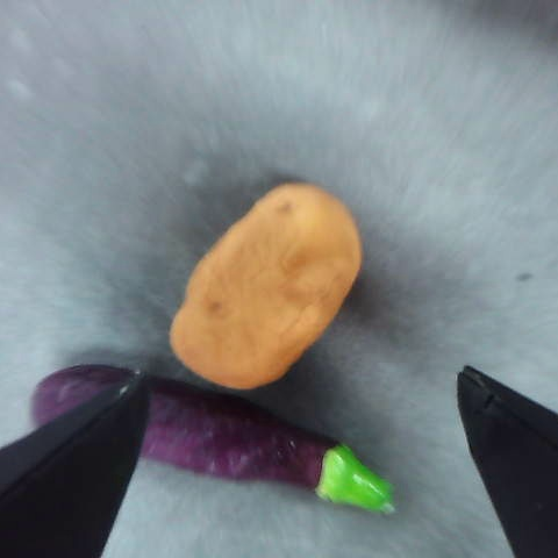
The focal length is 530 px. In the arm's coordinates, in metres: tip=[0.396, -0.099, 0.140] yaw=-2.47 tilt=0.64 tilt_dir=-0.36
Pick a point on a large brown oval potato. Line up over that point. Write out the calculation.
Large brown oval potato: at (269, 285)
Going straight down, the gripper lands at: (400, 382)
Error right in the picture ~ -0.041 m
Error up in the picture ~ 0.039 m
Picture right, in the arm's axes = (cos(yaw), sin(yaw)) = (cos(-2.47), sin(-2.47)) = (-0.783, -0.622)
Picture up, in the arm's axes = (-sin(yaw), cos(yaw)) = (0.622, -0.783)
Move = error right * picture right + error up * picture up = -0.041 * (-0.783, -0.622) + 0.039 * (0.622, -0.783) = (0.056, -0.005) m
Target = tip + move = (0.396, -0.099) + (0.056, -0.005) = (0.452, -0.104) m
Length of the move = sqrt(0.056**2 + (-0.005)**2) = 0.056 m
Already lined up (within 0.02 m)? 0.056 >= 0.02, so no
